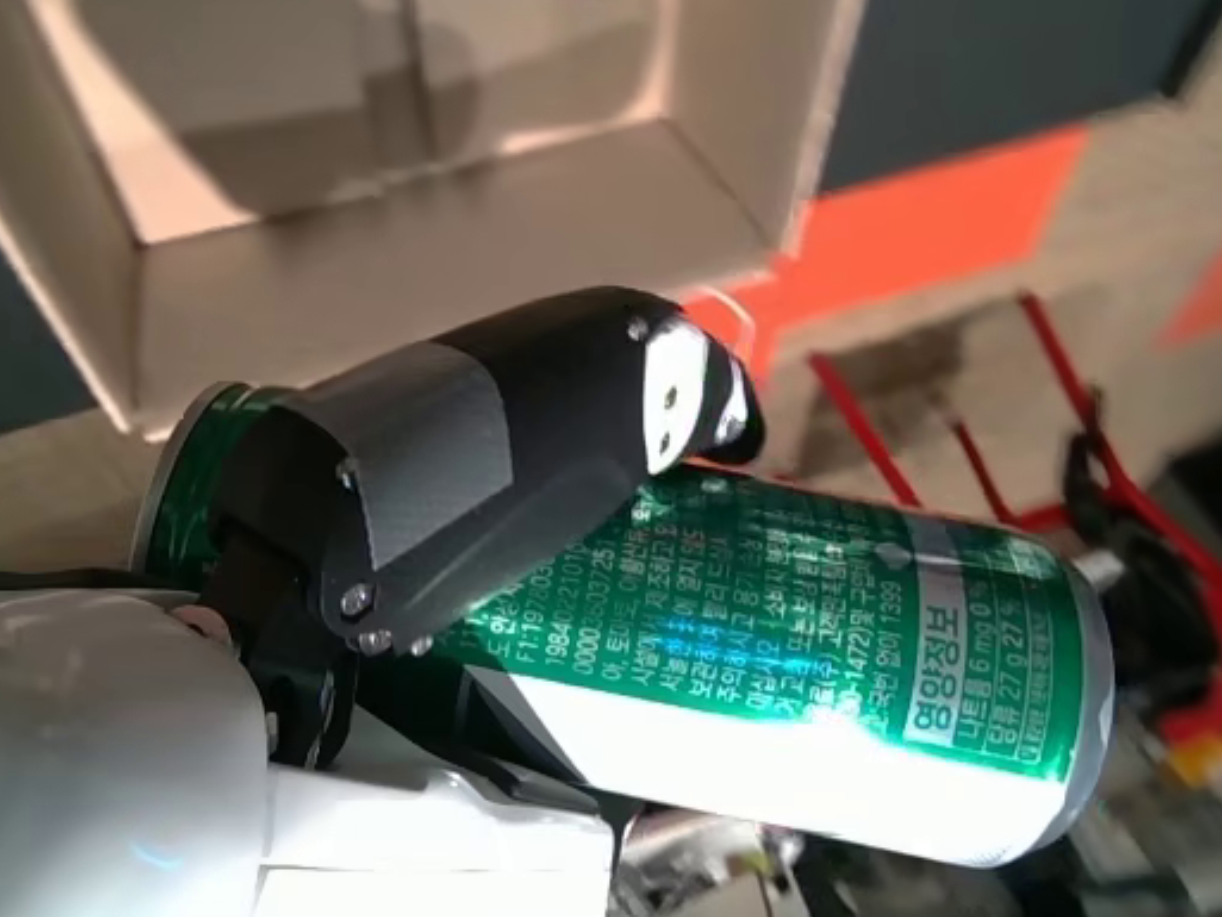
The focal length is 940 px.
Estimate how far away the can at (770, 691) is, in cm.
13.1
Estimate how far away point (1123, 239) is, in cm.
172.0
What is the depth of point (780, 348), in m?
1.72
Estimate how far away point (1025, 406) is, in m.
2.14
